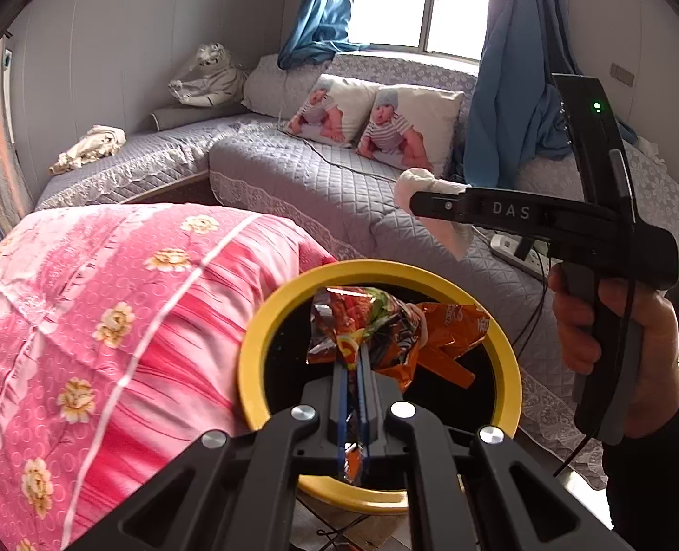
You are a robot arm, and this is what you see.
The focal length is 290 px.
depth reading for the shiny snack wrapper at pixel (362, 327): 4.9 inches
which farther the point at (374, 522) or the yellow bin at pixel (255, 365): the point at (374, 522)
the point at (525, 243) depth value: 21.0 inches
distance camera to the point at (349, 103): 43.7 inches
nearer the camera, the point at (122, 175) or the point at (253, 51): the point at (122, 175)
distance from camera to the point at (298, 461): 2.5 inches
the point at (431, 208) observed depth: 7.4 inches
